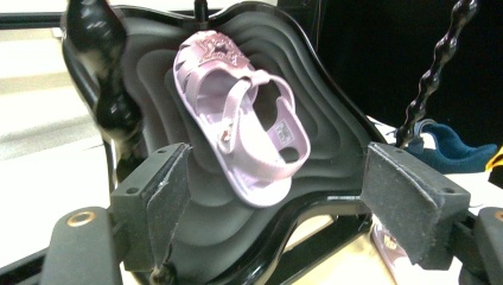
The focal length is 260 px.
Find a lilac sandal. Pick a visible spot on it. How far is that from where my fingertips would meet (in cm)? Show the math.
Where the fingertips would meet: pixel (273, 159), depth: about 11.4 cm
Lilac sandal: pixel (218, 80), depth: about 22.5 cm
Ahead = object depth - fingertip depth = 22.5 - 11.4 = 11.1 cm
Right of the fingertips: about -3.8 cm
Down from the fingertips: about -6.2 cm
Distance = sqrt(ahead^2 + right^2 + down^2) = sqrt(11.1^2 + (-3.8)^2 + (-6.2)^2) = 13.3 cm
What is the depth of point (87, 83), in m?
0.223
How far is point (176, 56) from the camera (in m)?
0.271
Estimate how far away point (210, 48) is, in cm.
23.2
